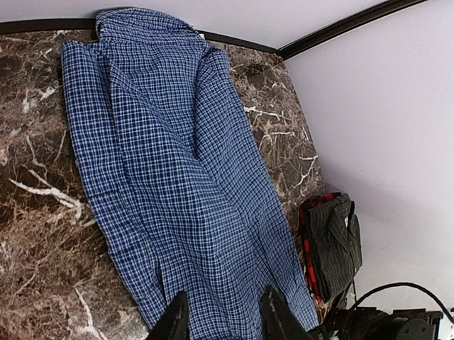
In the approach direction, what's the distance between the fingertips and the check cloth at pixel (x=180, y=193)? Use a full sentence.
The forward offset of the check cloth at pixel (x=180, y=193) from the gripper's fingertips along the gripper's axis is 162 millimetres.
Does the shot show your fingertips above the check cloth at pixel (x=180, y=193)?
No.
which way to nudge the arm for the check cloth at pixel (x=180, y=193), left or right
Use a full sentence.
Aligning the TCP with the check cloth at pixel (x=180, y=193) requires a shift to the left.
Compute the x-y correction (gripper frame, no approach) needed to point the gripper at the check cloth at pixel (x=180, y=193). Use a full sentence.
Aligning the claw with the check cloth at pixel (x=180, y=193) in the gripper's own frame takes 46 millimetres left and 38 millimetres down.
